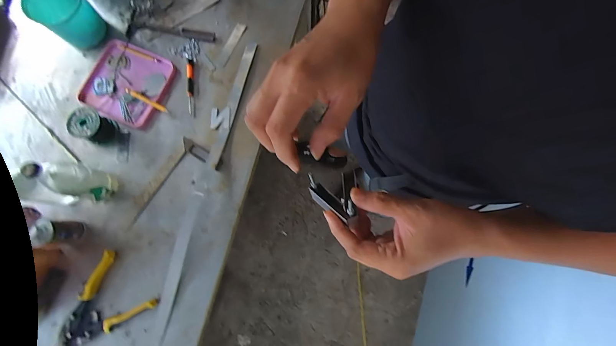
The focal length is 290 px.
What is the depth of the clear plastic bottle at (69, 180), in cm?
58.3
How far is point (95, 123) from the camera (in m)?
0.62
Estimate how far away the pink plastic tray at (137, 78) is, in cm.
70.1
